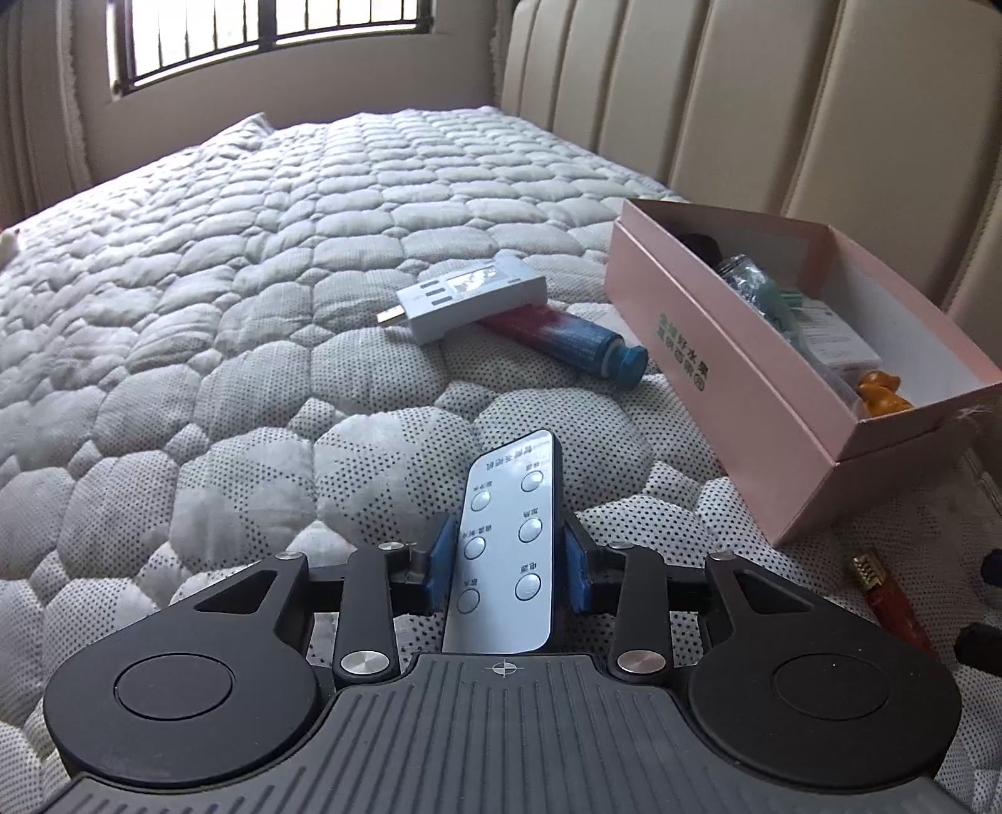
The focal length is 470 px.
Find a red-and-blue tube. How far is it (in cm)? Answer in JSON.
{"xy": [564, 342], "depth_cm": 23.8}
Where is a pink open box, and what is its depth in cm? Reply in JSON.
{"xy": [739, 401], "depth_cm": 18.1}
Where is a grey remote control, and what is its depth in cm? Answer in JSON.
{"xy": [511, 539], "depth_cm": 13.4}
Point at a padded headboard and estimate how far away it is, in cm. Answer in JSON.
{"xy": [783, 113], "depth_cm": 32.3}
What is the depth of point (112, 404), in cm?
20.5
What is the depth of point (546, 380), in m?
0.24
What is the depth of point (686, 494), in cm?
18.7
